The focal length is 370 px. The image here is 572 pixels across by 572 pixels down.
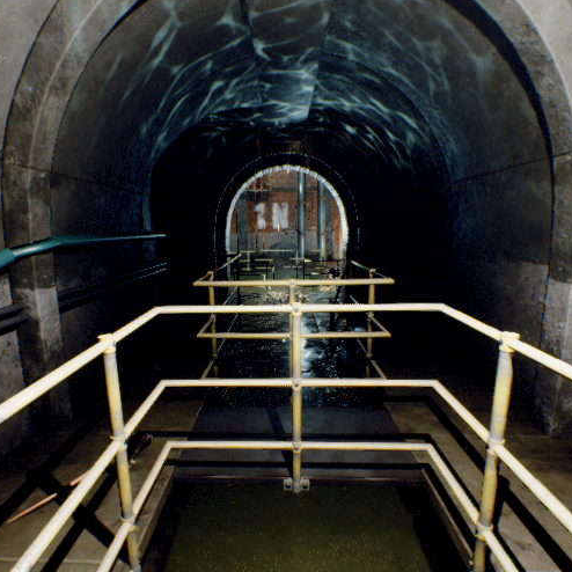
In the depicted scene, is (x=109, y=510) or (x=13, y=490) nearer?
(x=109, y=510)

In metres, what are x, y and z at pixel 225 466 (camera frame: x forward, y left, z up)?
(2.66, 0.46, -1.36)

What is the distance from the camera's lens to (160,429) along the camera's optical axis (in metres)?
3.13

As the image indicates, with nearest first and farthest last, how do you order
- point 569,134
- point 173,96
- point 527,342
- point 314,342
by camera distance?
point 569,134
point 527,342
point 173,96
point 314,342

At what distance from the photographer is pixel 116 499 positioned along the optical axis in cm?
227

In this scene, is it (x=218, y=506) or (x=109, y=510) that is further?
(x=218, y=506)

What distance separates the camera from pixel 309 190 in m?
24.1

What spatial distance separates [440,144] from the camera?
16.8 ft

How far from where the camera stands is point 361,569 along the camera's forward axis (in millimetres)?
2881

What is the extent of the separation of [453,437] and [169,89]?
15.9 ft

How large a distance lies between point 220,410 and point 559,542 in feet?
8.56

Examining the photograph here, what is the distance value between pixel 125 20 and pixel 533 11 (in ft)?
9.89

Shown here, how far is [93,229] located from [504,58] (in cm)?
427

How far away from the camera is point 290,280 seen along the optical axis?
3.40 m

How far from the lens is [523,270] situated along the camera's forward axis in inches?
150

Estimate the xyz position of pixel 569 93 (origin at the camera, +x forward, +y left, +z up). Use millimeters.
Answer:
(2703, -1871, 1267)

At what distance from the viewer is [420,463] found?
2.71 metres

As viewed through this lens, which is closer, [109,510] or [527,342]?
[109,510]

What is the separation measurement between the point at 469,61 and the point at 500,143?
0.82 metres

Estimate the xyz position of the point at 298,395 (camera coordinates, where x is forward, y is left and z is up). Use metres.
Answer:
(2.40, -0.07, -0.73)

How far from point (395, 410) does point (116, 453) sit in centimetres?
265

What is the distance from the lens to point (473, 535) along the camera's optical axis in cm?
207

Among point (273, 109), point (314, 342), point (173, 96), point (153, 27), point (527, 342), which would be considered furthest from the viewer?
point (314, 342)
